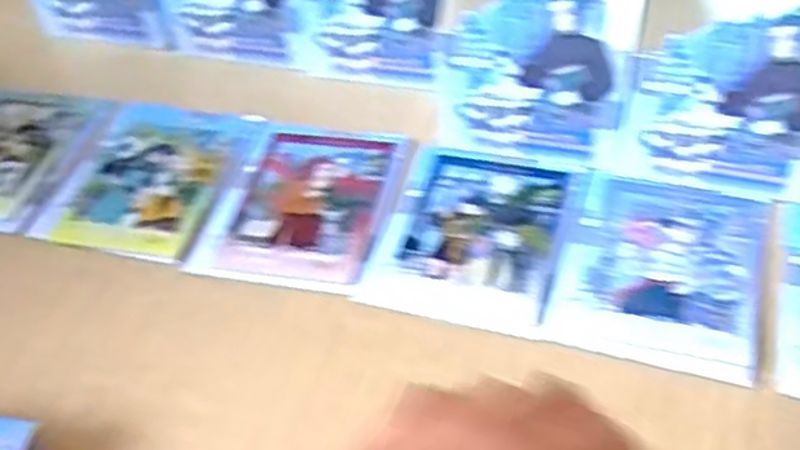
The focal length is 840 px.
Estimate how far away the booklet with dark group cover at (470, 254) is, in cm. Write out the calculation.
Opposite edges: (352, 299), (590, 176)
True span ≈ 16.5 cm
Span in the image = √((590 - 352)² + (299 - 176)²) = 268 px
Depth = focal length · true span / span in the image = 840 · 16.5 / 268 = 51.7 cm
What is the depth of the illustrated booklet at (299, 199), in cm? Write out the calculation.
Opposite edges: (183, 269), (415, 143)
True span ≈ 17.4 cm
Span in the image = √((415 - 183)² + (269 - 143)²) = 264 px
Depth = focal length · true span / span in the image = 840 · 17.4 / 264 = 55.4 cm
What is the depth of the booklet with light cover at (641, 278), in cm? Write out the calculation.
Opposite edges: (560, 254), (757, 297)
True span ≈ 11.8 cm
Span in the image = √((757 - 560)² + (297 - 254)²) = 202 px
Depth = focal length · true span / span in the image = 840 · 11.8 / 202 = 49.1 cm
